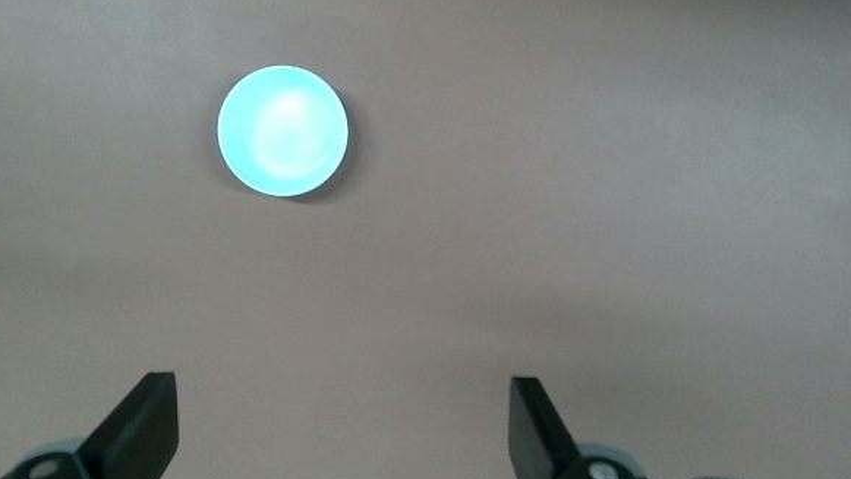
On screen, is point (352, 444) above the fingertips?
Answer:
No.
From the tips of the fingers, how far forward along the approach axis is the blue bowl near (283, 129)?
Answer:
40.8 centimeters forward.
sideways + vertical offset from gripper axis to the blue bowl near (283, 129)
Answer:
It's 8.7 centimeters to the left and 6.5 centimeters up.
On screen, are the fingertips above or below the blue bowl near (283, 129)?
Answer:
The fingertips appear below the blue bowl near (283, 129) in the photo.
